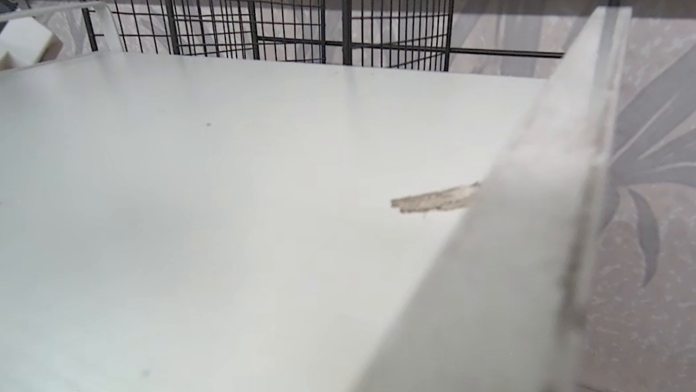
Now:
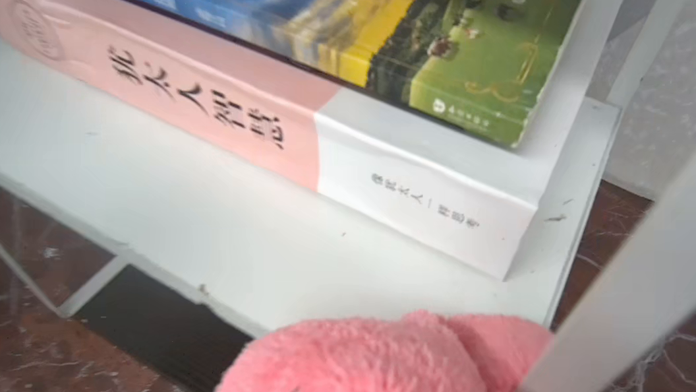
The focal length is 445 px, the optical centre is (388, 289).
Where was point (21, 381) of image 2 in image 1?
out of view
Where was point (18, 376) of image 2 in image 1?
out of view
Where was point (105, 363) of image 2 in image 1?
out of view
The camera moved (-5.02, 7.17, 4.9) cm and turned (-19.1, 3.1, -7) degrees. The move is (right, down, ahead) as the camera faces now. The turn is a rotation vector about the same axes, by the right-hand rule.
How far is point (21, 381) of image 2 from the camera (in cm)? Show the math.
Match in image 1: out of view, so can't triangulate
Depth ≈ 30.8 cm
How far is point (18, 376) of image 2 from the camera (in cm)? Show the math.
Match in image 1: out of view, so can't triangulate
Depth ≈ 31.0 cm
